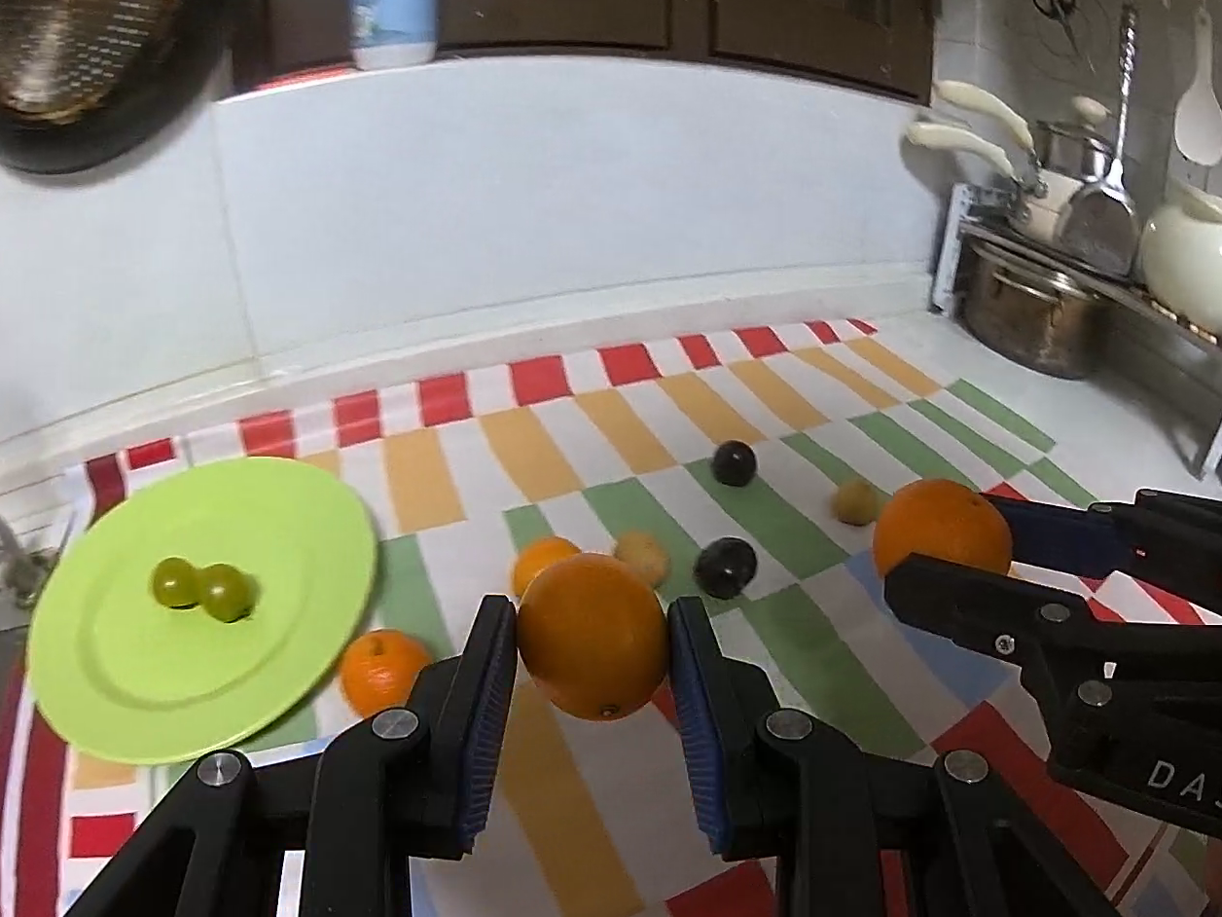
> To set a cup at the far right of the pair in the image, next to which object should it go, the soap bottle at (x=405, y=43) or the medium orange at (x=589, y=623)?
The medium orange
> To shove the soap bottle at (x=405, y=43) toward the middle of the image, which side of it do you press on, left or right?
Left
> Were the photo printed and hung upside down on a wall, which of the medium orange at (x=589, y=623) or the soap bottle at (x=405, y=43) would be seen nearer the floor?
The soap bottle
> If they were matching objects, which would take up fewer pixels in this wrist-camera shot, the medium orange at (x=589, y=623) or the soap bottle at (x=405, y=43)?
The soap bottle
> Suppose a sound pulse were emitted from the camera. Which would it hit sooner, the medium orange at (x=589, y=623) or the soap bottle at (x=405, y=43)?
The medium orange
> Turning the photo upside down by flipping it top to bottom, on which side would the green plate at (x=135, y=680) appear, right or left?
Left
